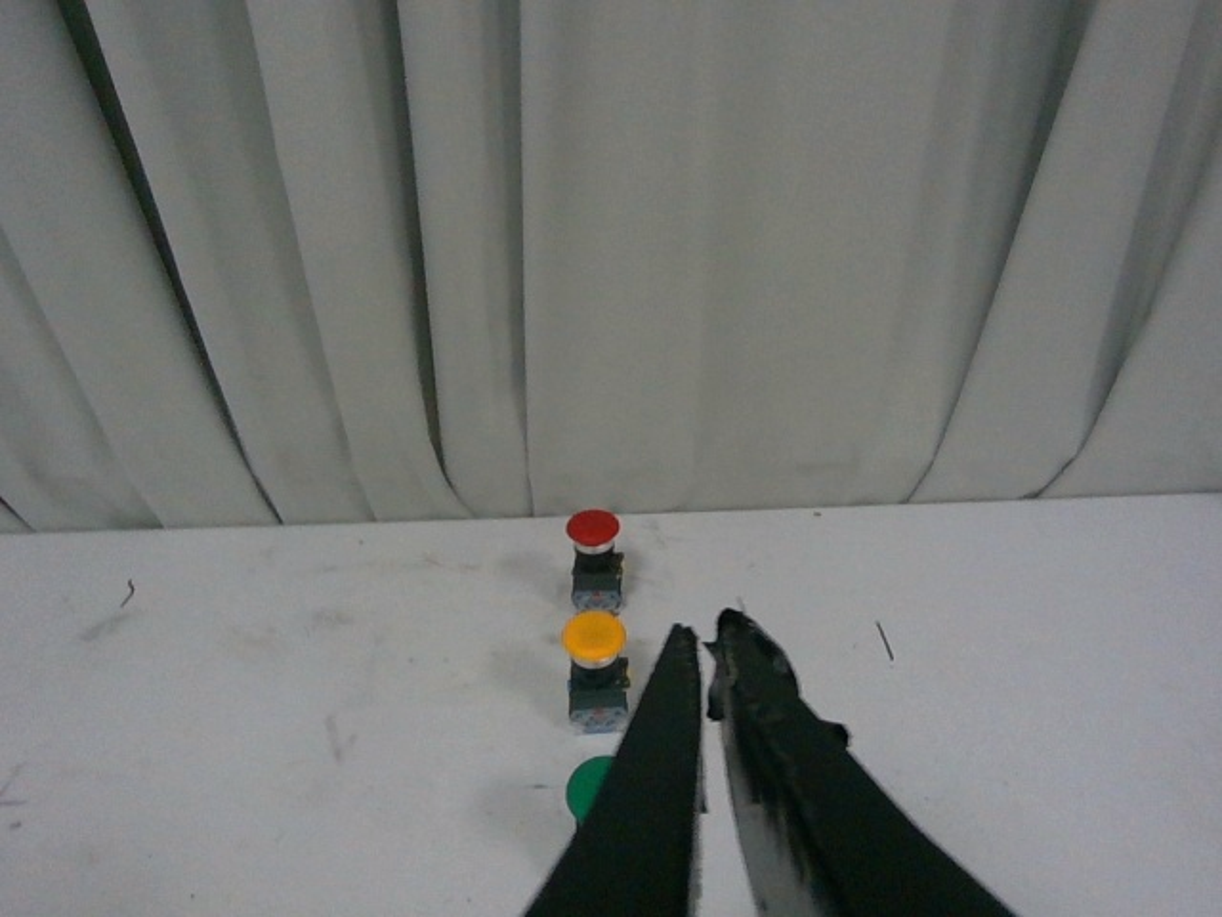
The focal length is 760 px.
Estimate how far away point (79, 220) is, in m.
0.504
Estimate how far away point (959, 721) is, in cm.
47.9
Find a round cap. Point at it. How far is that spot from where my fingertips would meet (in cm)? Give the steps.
Where the fingertips would meet: at (671, 638), depth ≈ 10.0 cm
Round cap: at (596, 635), depth ≈ 44.8 cm
Forward = object depth - fingertip depth = 44.8 - 10.0 = 34.8 cm
Right of the fingertips ≈ -1.7 cm
Down from the fingertips ≈ 7.6 cm
Distance = √(forward² + right² + down²) = √(34.8² + (-1.7)² + 7.6²) = 35.7 cm
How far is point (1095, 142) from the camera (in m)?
0.473
